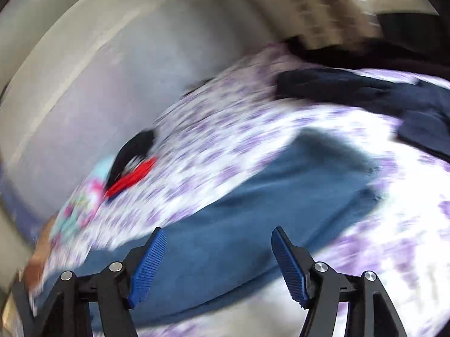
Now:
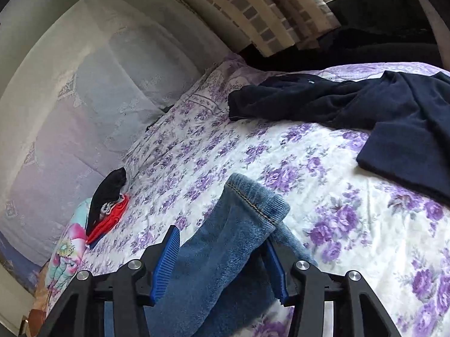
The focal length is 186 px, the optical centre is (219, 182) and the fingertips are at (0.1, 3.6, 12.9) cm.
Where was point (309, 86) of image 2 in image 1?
[354, 78]
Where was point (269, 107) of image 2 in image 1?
[316, 89]
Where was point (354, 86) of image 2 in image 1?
[391, 85]
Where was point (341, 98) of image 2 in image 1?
[379, 91]
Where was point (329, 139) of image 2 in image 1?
[371, 118]
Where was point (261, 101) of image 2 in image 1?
[310, 83]
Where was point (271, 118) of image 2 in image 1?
[317, 99]
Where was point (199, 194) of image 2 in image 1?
[246, 151]
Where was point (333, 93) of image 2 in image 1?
[374, 87]
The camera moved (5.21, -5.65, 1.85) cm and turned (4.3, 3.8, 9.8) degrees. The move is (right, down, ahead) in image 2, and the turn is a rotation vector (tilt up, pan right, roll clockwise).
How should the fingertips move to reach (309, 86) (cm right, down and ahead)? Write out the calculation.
Same point in image 1: (354, 78)
Lens distortion: too large to triangulate
Depth ≈ 22.9 cm
Right of the camera ≈ 13.6 cm
Down from the camera ≈ -14.4 cm
Offset = (right, down, depth) - fingertips = (13.6, -14.4, 22.9) - (0.1, 3.6, 12.9) = (13.5, -18.0, 10.0) cm
Between the fingers? no
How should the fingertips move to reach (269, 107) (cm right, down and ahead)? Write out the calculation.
Same point in image 1: (316, 89)
Lens distortion: too large to triangulate
Depth ≈ 29.4 cm
Right of the camera ≈ 8.7 cm
Down from the camera ≈ -13.0 cm
Offset = (right, down, depth) - fingertips = (8.7, -13.0, 29.4) - (0.1, 3.6, 12.9) = (8.6, -16.6, 16.5) cm
Between the fingers? no
